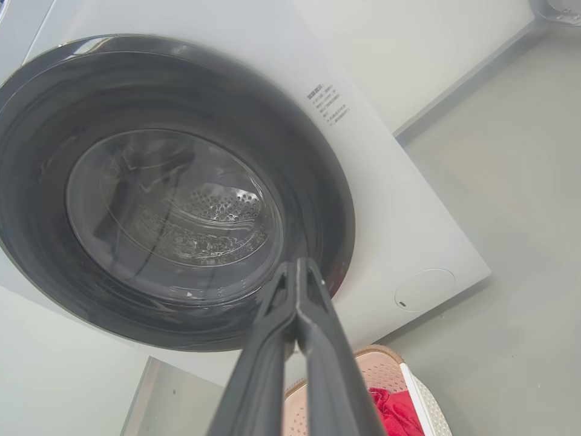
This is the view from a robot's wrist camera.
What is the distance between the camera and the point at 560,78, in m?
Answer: 0.632 m
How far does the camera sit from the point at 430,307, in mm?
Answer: 508 mm
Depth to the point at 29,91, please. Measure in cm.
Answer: 26.8 cm
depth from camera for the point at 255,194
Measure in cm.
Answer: 44.5 cm
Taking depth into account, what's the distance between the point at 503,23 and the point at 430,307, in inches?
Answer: 29.7 in
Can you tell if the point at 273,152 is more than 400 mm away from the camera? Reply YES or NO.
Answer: NO
